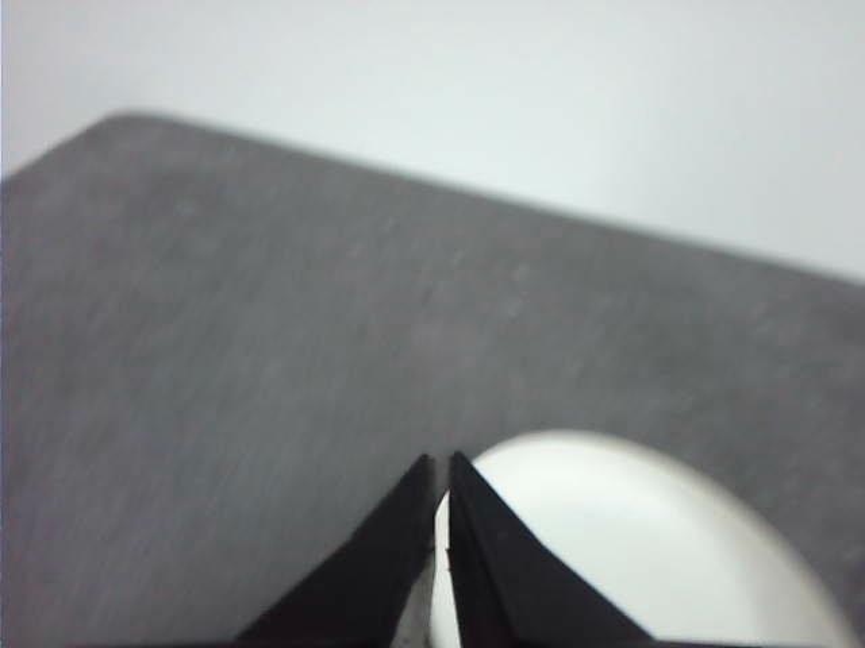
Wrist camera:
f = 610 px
Q: For a student exercise: find the displacement, in the gripper frame, from the fingertips to the white plate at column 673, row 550. Give it in meters. No need to be exact. Just the number. Count left and down and forward as positive.
A: -0.13, 0.16, 0.17
